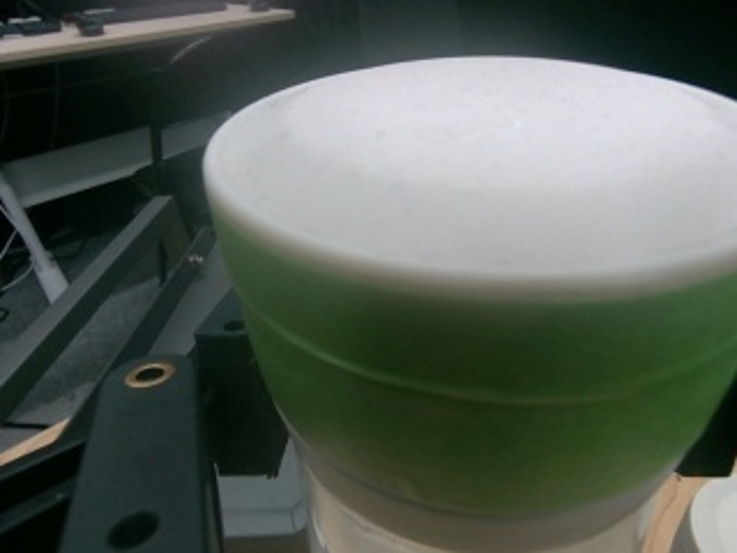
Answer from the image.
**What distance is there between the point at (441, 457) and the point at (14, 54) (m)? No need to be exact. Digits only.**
1.6

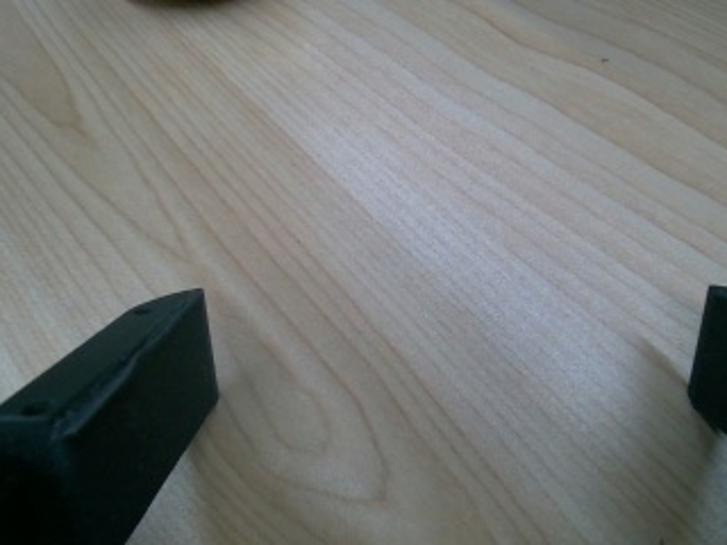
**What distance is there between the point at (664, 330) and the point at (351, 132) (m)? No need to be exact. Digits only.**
0.1

